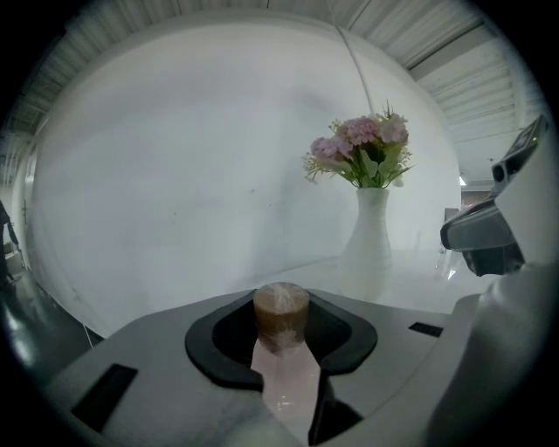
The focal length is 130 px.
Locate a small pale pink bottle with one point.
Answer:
[285, 367]

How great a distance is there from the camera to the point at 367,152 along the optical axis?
0.524ft

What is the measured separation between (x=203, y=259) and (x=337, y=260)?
47.3 cm

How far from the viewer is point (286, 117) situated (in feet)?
1.261

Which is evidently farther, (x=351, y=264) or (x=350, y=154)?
(x=351, y=264)

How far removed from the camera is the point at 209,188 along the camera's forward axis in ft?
1.213

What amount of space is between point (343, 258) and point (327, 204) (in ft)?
0.799

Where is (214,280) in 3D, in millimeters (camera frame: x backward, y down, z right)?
(-404, 196, -228)

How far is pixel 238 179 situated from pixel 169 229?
28.0cm

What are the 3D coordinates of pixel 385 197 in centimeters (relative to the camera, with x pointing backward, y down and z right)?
(-18.6, -4.3, 17.6)

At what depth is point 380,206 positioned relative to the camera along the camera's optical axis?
0.625ft

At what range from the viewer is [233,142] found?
1.200 ft

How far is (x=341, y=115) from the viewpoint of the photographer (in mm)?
420

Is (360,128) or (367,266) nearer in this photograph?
(360,128)

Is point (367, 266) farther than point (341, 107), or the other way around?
point (341, 107)

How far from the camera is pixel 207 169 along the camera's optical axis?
362 millimetres

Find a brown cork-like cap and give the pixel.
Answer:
[281, 312]

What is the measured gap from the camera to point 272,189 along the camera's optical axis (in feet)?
1.332

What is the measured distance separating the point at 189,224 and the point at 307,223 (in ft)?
1.264
